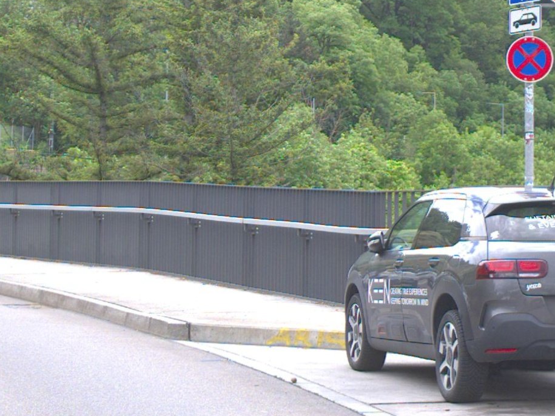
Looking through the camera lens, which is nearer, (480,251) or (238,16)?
(480,251)

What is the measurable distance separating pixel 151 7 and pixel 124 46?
70.0 inches

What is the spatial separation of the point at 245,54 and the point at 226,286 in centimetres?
1482

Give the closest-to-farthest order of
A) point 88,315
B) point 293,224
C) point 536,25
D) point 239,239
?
point 536,25, point 88,315, point 293,224, point 239,239

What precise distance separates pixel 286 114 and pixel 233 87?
45.2 inches

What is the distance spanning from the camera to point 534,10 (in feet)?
61.6

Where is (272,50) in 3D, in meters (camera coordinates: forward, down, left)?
(40.87, -3.09, 0.10)

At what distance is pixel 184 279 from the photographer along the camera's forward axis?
27.8 m

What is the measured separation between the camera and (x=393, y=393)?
15167 mm

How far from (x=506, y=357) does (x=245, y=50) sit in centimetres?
2742

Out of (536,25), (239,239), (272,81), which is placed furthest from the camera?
(272,81)

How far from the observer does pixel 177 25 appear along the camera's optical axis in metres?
54.4

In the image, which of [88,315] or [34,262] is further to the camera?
[34,262]

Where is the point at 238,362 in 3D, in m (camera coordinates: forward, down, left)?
(17.60, 1.30, 0.33)

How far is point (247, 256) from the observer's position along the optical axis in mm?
27100

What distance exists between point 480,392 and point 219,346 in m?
5.59

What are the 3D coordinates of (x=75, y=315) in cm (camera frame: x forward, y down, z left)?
(2350, 120, 229)

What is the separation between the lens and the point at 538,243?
1404cm

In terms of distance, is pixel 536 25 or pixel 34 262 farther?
pixel 34 262

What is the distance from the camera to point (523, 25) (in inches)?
740

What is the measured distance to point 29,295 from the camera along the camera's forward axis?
26.9m

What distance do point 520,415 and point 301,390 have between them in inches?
87.0

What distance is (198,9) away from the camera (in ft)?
152
